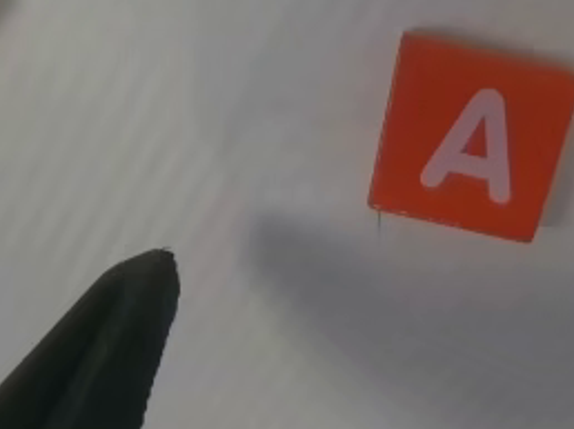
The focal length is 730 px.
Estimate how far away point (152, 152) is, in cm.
14.0
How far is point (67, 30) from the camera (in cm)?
13.2
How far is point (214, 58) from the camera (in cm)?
13.3
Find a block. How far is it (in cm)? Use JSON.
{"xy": [477, 118], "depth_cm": 11.9}
